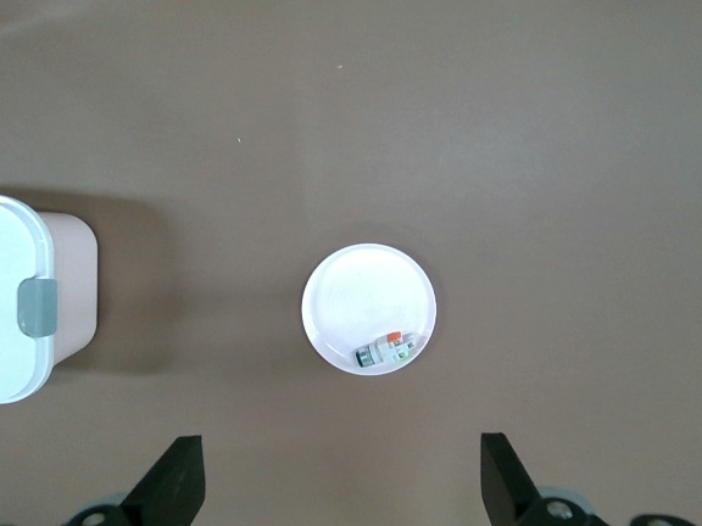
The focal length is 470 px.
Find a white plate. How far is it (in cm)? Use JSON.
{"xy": [366, 294], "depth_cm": 65.9}
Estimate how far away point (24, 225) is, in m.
0.50
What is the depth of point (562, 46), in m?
0.61
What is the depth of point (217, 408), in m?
0.69
